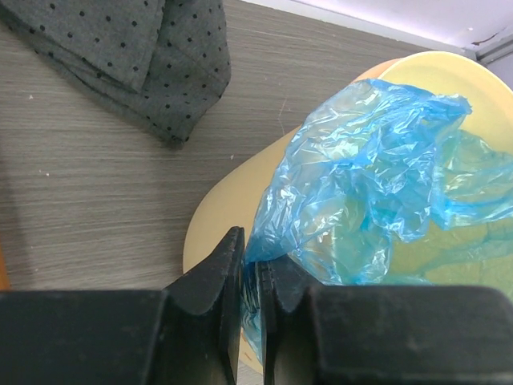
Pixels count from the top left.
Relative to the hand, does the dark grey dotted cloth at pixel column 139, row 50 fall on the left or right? left
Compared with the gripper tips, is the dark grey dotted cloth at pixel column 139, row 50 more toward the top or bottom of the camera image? top
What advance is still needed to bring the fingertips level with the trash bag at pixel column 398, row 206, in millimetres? about 24 mm
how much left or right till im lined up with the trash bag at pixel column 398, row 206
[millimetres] 74 mm right
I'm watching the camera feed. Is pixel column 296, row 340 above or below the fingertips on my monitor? below
